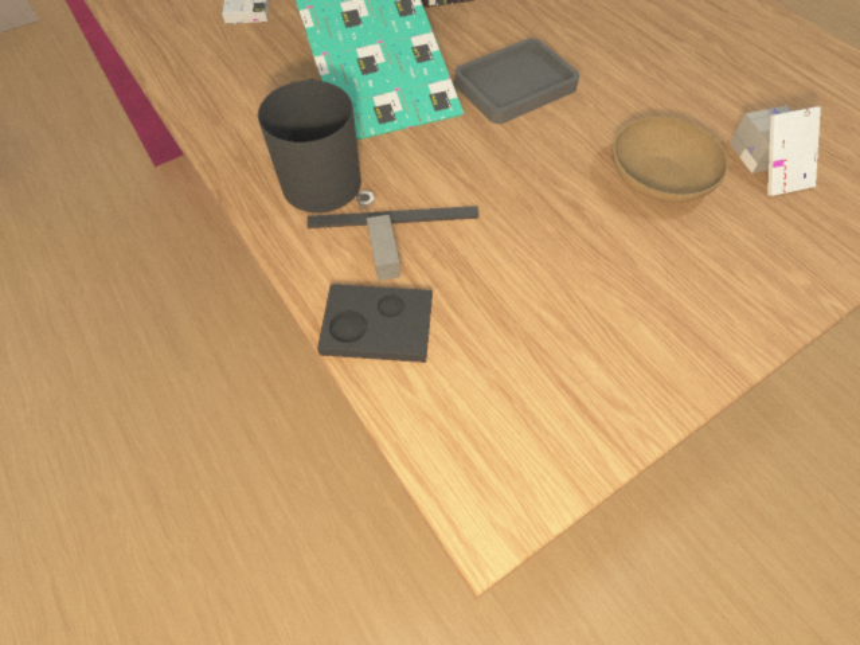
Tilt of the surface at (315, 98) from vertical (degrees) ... 1
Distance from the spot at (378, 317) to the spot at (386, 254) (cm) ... 7.2
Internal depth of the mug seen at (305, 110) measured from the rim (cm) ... 10.0
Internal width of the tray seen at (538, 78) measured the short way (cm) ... 9.2
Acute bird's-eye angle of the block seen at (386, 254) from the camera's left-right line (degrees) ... 79
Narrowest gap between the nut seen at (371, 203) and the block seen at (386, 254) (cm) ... 3.5
